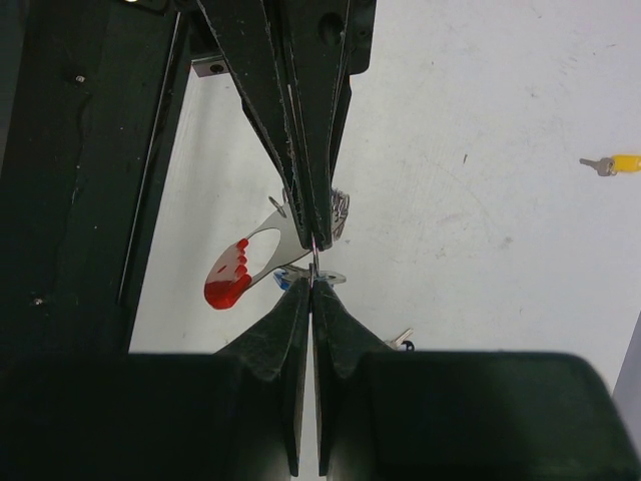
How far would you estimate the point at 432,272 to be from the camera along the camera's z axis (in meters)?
0.52

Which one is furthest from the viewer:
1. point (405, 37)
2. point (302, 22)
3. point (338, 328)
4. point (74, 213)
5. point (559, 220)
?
point (559, 220)

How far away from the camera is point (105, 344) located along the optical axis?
17.80 inches

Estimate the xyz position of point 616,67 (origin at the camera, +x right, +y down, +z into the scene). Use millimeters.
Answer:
(403, -232, 527)

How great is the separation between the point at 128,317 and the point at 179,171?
179mm

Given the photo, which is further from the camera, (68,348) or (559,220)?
(559,220)

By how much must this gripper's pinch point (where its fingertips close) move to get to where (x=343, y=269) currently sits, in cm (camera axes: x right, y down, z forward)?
(3.4, 1.9, 34.4)

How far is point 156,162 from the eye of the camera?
43.8cm

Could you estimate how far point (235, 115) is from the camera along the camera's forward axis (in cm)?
44.5

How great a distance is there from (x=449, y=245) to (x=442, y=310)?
0.289 ft

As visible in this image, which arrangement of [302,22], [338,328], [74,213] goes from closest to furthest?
[338,328] → [302,22] → [74,213]

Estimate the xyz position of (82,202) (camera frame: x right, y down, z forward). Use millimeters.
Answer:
(-257, -39, 426)

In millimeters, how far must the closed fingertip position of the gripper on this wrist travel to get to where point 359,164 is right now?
351

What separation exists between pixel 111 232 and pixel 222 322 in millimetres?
161

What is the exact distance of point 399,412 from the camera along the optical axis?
0.102 ft

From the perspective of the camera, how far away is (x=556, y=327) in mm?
566

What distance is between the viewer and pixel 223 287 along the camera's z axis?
0.19 m

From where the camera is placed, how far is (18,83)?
39.8cm

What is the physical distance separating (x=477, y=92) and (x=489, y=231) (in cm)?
18.0

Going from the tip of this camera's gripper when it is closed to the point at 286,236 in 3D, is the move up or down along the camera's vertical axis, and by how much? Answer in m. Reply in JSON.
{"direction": "up", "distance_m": 0.020}

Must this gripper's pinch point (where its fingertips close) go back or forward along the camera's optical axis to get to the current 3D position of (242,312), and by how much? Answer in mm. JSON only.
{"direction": "forward", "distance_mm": 327}

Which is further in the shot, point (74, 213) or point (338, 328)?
point (74, 213)

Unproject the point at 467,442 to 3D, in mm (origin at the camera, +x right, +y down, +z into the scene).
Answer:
(11, 15, 29)

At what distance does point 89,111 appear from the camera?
16.30 inches

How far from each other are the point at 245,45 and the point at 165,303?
397mm

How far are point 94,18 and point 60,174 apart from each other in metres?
0.17

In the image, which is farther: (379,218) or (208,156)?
(379,218)
